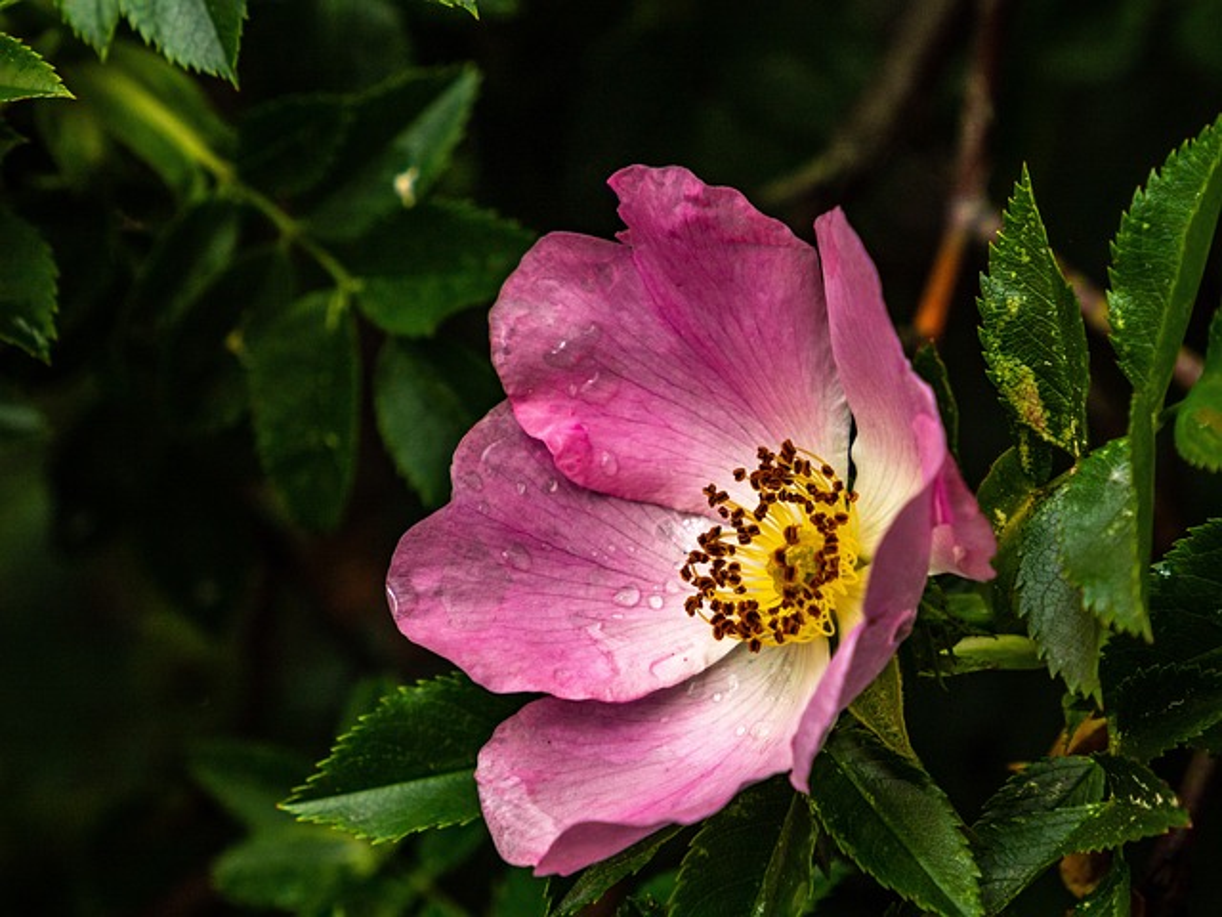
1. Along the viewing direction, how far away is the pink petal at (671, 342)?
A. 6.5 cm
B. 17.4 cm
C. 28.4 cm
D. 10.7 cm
B
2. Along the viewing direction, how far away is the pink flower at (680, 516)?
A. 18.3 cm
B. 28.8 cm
A
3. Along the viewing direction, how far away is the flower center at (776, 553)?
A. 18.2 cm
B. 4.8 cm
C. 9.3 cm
A
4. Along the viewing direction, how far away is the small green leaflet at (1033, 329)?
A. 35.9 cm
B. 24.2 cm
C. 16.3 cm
C
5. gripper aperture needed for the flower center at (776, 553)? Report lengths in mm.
15 mm
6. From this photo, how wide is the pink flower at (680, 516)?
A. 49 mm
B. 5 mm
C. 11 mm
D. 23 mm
A
